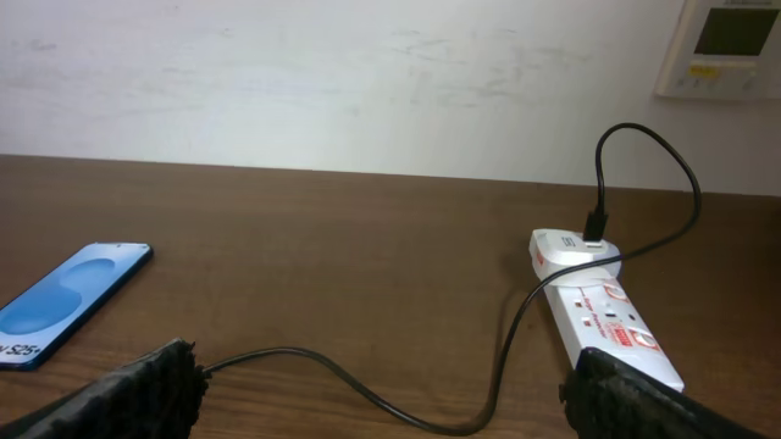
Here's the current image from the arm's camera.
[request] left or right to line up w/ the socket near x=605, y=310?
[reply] Right.
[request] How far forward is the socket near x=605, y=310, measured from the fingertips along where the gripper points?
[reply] Around 7.7 in.
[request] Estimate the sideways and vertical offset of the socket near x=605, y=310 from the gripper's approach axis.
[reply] 7.1 in to the right, 5.3 in down.
